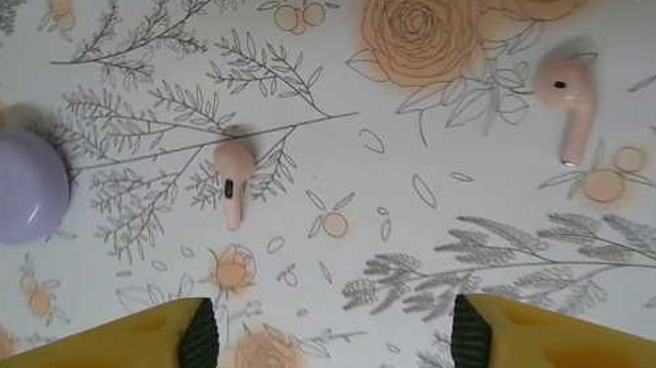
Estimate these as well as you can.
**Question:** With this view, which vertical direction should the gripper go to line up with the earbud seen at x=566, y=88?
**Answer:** Up.

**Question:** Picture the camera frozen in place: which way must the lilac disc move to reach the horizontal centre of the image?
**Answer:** Right.

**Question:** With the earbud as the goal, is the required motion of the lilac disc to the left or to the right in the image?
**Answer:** Right.

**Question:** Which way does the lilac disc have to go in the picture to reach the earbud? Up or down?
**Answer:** Up.

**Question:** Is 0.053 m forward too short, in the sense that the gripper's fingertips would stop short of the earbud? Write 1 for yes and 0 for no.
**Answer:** 1

